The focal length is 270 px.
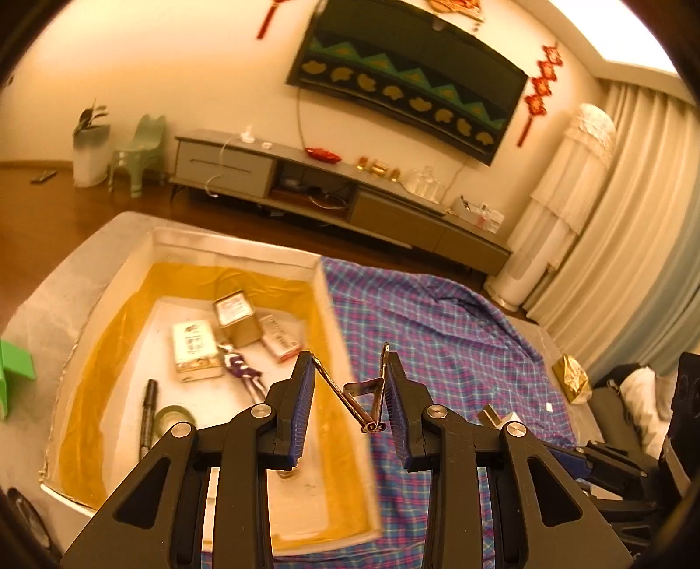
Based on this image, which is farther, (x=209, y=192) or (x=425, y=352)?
(x=209, y=192)

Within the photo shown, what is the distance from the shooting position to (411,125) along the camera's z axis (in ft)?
4.528

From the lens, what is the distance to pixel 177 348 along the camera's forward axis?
261 mm

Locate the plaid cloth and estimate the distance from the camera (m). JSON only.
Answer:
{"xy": [438, 333], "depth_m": 0.487}

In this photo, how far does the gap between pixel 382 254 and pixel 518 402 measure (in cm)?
140.1

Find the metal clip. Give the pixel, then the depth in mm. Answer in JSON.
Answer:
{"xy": [357, 390], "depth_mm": 120}

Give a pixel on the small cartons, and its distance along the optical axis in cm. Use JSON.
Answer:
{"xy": [193, 348], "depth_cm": 26.9}

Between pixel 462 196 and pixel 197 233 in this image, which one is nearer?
pixel 197 233

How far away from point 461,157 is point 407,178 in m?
0.432

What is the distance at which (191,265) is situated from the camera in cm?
30.1

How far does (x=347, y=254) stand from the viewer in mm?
1590

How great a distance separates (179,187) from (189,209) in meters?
0.171

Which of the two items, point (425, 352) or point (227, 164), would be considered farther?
point (227, 164)

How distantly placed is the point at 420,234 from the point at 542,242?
92.5 centimetres

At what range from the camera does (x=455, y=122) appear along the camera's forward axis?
1.343 meters

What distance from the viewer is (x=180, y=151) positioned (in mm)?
1182

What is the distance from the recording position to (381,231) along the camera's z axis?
153.3 centimetres

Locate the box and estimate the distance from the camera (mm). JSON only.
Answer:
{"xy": [321, 287], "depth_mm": 305}

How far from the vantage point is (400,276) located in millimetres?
547

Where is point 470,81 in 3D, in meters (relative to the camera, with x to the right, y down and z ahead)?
(0.766, -1.288, 1.158)

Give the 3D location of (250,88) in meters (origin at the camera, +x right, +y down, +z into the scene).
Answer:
(-0.593, -1.255, 1.255)
